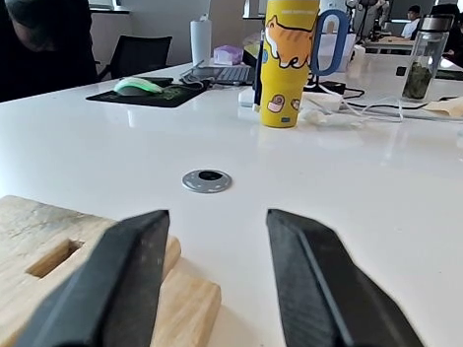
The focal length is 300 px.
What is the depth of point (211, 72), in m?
1.07
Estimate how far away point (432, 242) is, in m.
0.25
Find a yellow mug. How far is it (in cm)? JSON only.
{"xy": [294, 26], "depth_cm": 45.4}
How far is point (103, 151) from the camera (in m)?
0.43
